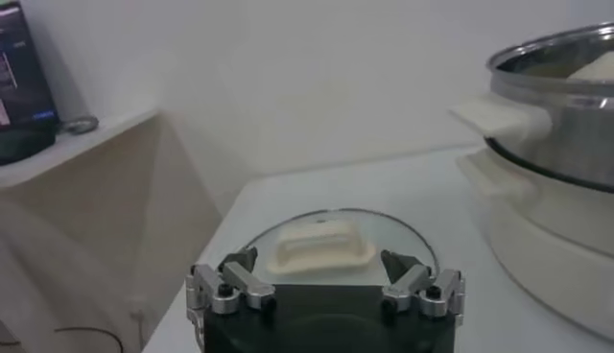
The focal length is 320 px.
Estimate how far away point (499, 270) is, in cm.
35.1
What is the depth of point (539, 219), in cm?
27.2
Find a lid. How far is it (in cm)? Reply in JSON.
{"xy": [312, 242], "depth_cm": 37.2}
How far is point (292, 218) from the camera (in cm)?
54.2
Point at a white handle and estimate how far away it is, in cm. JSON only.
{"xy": [497, 117], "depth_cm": 24.6}
